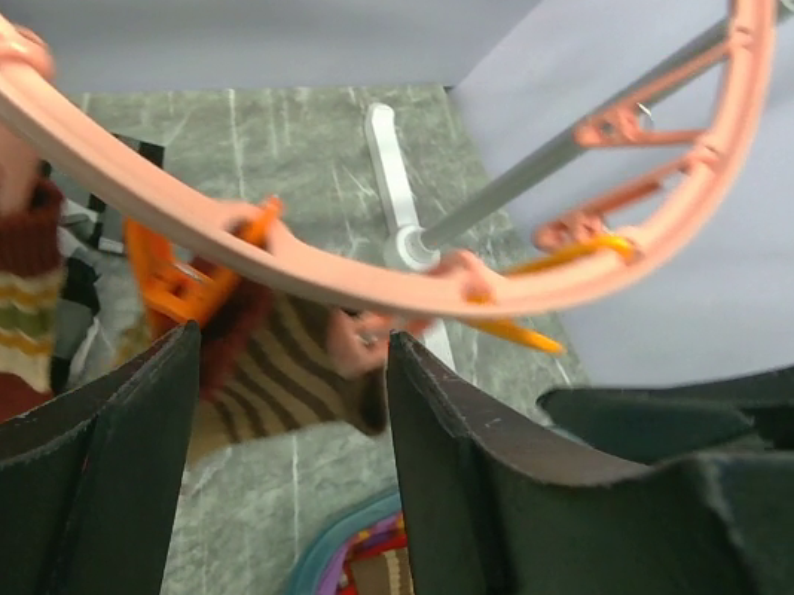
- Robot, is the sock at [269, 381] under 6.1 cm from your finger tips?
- yes
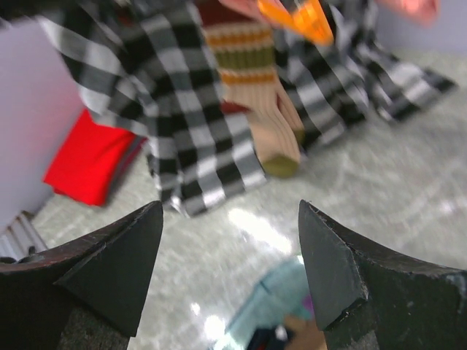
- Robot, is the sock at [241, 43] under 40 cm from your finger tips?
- yes
